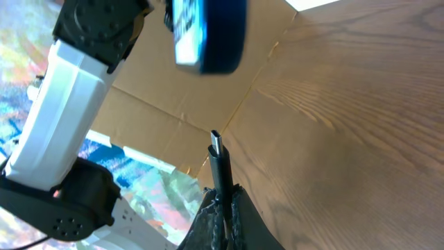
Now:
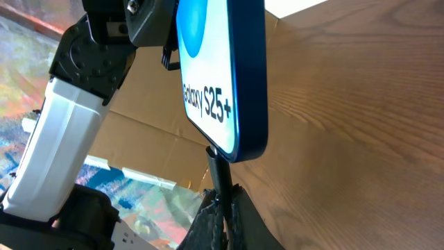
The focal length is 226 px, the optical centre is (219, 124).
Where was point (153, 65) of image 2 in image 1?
[164, 46]
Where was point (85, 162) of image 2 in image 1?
[87, 136]
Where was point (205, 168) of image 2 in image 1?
[205, 155]
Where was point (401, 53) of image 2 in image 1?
[427, 58]
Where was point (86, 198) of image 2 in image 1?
[89, 172]
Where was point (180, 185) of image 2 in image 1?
[178, 170]
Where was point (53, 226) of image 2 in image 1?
[54, 196]
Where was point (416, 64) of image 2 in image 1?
[443, 72]
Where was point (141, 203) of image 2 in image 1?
[139, 183]
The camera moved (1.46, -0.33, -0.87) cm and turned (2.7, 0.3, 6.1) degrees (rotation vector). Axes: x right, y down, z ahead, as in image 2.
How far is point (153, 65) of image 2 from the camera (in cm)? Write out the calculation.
Same point in image 1: (164, 46)
Lens distortion: small
Corrected for the turn = (164, 46) rotated by (-2.7, -0.3, -6.1) degrees = (156, 64)
Shift in x = 156 - 153 = 3 px, too small to triangulate
Estimated depth: about 87.1 cm
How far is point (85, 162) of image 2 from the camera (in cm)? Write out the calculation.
Same point in image 1: (87, 136)
Lens distortion: small
Corrected for the turn = (87, 136) rotated by (-2.7, -0.3, -6.1) degrees = (87, 161)
Shift in x = 87 - 85 = 2 px, too small to triangulate
Estimated depth: about 88.4 cm
